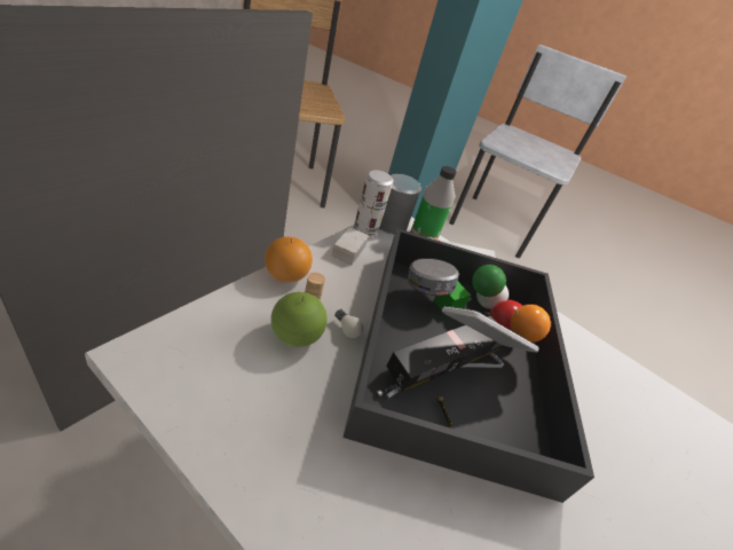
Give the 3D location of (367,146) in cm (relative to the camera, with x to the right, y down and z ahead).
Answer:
(0.4, -82.8, 282.8)

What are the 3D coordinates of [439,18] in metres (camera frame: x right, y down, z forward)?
(0.263, -0.926, 1.593)

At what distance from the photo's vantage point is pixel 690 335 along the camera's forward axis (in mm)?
2077

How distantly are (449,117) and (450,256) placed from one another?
115.8cm

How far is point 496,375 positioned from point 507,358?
50 mm

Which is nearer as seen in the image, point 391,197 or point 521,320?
point 521,320

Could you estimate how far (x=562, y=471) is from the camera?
53.1cm

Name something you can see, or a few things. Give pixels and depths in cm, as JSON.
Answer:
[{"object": "can", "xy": [372, 203], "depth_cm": 85.6}, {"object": "box", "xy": [439, 355], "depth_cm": 65.3}]

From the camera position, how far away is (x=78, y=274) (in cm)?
91.3

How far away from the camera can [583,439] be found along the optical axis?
565mm

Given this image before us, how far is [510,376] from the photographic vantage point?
71.5cm

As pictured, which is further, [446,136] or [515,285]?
[446,136]

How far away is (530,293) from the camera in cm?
86.1

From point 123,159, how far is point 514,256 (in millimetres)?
1866

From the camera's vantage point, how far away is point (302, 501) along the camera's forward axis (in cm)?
50.4

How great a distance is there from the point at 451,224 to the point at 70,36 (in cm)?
189.5

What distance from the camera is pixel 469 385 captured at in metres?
0.68

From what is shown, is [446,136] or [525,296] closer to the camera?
[525,296]
